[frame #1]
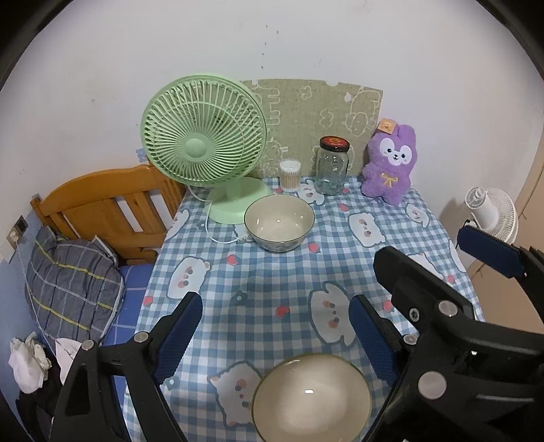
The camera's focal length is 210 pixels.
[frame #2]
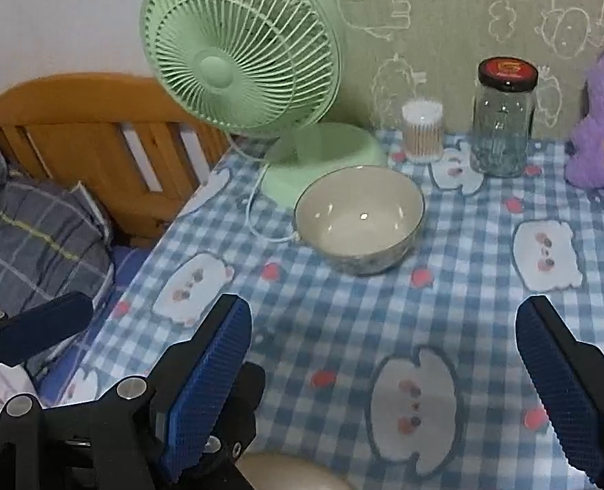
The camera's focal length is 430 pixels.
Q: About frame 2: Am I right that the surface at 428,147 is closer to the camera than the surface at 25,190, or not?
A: yes
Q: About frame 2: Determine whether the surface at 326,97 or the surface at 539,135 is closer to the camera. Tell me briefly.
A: Looks like the surface at 326,97.
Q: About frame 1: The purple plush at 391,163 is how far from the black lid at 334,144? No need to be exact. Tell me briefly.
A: It's about 157 mm.
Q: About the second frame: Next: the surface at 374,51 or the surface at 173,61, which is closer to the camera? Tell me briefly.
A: Should be the surface at 173,61.
